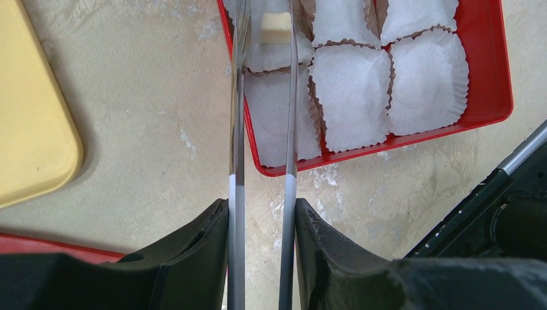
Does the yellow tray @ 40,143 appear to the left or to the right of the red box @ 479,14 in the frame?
left
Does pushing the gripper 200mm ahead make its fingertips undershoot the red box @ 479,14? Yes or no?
no
